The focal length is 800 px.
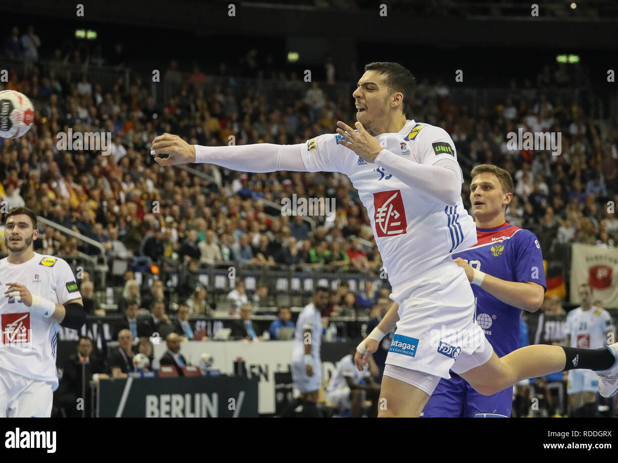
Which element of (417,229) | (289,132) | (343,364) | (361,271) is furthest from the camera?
(289,132)

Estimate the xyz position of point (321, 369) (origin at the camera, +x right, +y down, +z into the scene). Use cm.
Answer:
(23, 246, 1434)

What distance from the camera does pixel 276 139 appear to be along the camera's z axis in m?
23.8

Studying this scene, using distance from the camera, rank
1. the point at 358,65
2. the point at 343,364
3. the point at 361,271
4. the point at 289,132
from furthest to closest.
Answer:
the point at 358,65 > the point at 289,132 > the point at 361,271 > the point at 343,364

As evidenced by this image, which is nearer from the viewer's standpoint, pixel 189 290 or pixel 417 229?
pixel 417 229

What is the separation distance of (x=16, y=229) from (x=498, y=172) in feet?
14.0

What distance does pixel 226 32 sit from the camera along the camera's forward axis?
2673 centimetres

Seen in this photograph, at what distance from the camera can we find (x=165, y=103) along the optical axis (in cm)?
2378

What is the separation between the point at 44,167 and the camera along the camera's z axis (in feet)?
54.9

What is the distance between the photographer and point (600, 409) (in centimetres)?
1554

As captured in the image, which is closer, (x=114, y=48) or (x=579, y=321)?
(x=579, y=321)

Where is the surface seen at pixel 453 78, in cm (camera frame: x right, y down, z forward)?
(566, -601, 3151)

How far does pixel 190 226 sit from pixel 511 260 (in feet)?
39.6

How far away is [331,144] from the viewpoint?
5.88m

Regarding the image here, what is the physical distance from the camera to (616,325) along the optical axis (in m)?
16.8

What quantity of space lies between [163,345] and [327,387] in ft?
10.3

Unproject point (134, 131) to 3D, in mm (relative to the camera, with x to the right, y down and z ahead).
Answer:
(-4539, -2611, 20886)

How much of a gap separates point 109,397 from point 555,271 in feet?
41.8

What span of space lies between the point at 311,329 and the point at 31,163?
7.52m

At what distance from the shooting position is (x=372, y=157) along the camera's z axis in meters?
5.09

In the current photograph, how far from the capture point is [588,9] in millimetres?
29275

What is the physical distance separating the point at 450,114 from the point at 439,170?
2287cm

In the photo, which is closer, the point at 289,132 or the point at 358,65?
the point at 289,132
